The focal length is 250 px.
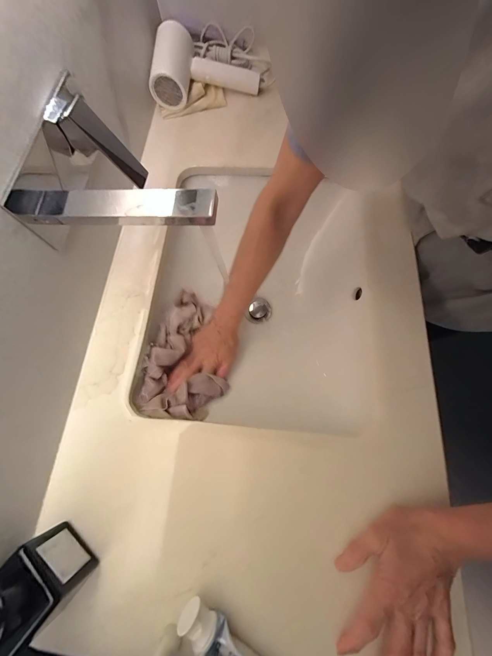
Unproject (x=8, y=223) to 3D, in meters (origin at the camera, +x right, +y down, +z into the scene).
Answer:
(-0.241, -0.106, 0.254)

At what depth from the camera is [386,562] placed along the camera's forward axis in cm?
26.5

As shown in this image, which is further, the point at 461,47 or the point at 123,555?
the point at 461,47

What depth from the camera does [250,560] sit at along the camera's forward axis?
294 millimetres

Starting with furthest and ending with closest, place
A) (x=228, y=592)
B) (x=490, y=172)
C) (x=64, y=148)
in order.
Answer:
(x=64, y=148) > (x=228, y=592) > (x=490, y=172)

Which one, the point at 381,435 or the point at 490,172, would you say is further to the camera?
the point at 381,435

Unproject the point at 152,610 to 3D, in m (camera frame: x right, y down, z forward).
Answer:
(-0.103, 0.310, 0.276)

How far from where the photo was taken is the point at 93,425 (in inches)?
13.63

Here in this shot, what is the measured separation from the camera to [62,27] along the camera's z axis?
0.978 feet

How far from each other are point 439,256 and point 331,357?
22.5 cm

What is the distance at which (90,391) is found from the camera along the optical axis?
0.36 meters

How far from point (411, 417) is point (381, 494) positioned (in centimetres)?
10.2

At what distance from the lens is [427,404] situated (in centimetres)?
32.8

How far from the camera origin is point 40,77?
277 mm

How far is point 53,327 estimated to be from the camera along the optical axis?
332 mm

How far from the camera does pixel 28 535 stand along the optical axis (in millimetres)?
293

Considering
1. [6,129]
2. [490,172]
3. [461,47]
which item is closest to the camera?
[490,172]

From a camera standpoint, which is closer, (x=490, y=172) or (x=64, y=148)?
(x=490, y=172)

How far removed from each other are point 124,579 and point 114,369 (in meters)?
0.25

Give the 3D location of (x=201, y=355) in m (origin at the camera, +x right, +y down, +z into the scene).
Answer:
(-0.079, 0.048, 0.443)

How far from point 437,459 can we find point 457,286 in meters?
0.27

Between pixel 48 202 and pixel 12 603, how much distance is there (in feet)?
1.29

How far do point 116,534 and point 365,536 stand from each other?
297 mm
